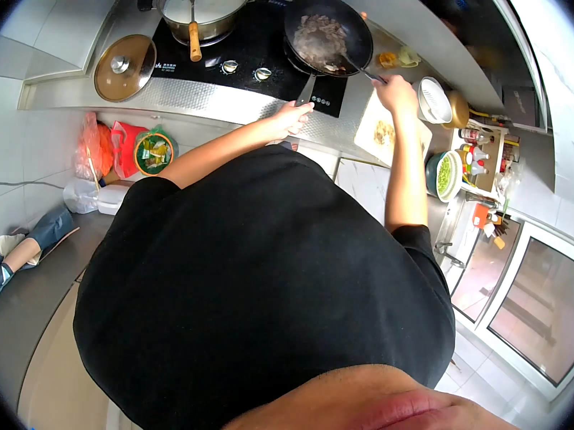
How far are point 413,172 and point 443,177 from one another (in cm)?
80.3

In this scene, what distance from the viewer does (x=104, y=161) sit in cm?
91.3

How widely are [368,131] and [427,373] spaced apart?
2.647 feet

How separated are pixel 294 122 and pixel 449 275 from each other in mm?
1364

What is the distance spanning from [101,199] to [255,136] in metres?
1.140

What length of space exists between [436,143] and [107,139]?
5.729 ft

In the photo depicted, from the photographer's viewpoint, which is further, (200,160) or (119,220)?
(200,160)

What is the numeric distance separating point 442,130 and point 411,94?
0.776 metres

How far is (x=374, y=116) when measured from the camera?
30.15 inches

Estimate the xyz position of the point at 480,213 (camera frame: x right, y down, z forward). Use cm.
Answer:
(118.1, -0.3, 96.3)

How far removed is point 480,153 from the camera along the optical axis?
34.15 inches

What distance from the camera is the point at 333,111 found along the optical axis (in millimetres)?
715

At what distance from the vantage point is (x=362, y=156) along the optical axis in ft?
2.664

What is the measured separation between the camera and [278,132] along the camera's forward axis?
1.572 ft

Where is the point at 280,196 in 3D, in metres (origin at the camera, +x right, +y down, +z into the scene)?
(-0.009, -0.026, 0.306)

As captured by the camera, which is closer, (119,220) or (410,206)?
(119,220)

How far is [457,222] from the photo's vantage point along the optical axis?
1.106m

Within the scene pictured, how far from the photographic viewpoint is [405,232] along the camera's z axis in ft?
1.197

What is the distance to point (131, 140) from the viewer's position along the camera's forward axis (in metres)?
0.924

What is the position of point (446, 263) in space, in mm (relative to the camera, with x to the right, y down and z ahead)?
(1012, 317, 1120)
